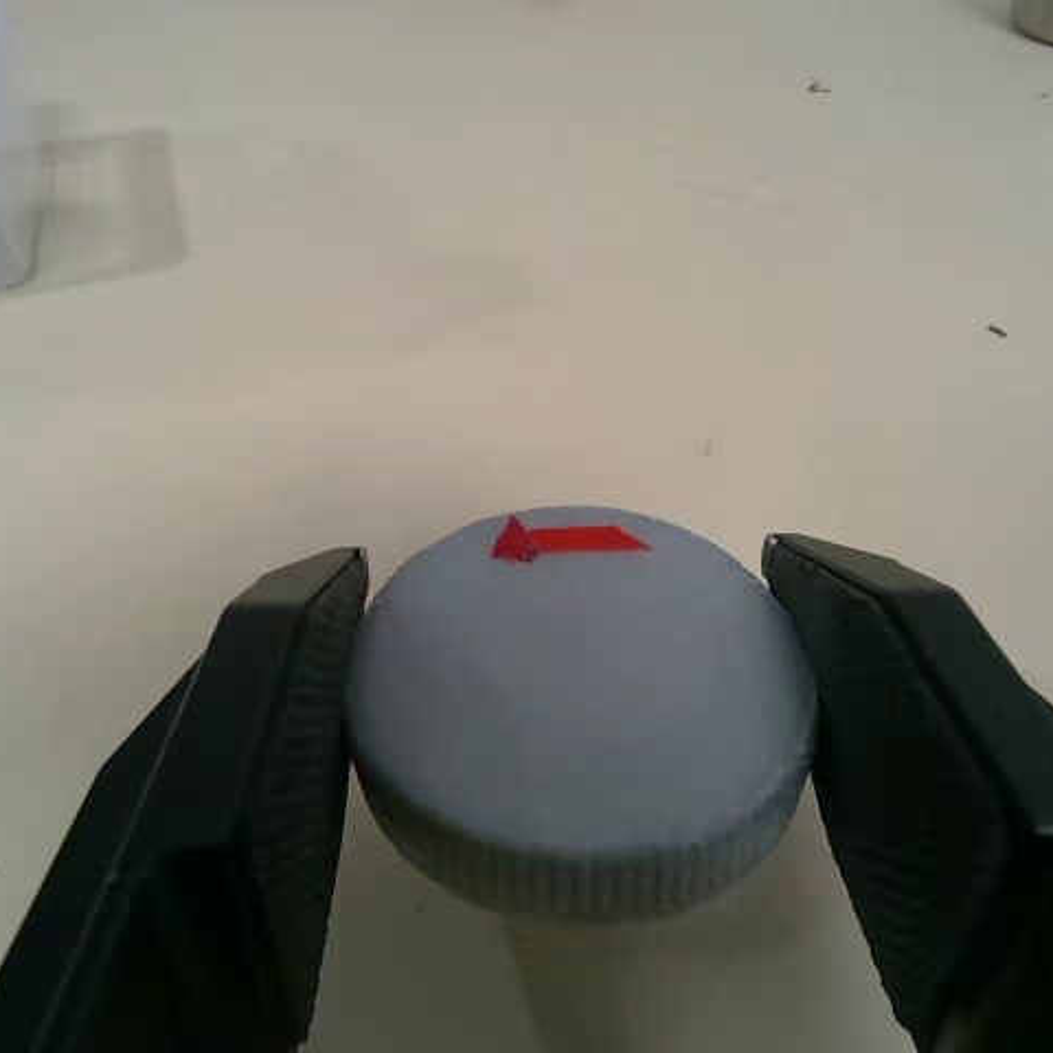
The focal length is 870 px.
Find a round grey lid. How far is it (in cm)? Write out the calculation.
Location: (580, 711)
Edge pixels: (347, 714), (814, 714)
Size in the image = 814 - 347 = 467 px
Real size ~ 4.4 cm
Distance = focal length * real size / size in the image = 870 * 4.4 / 467 = 8.2 cm
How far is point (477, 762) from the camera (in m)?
0.075
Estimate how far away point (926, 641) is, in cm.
6.9
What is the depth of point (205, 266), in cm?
22.7
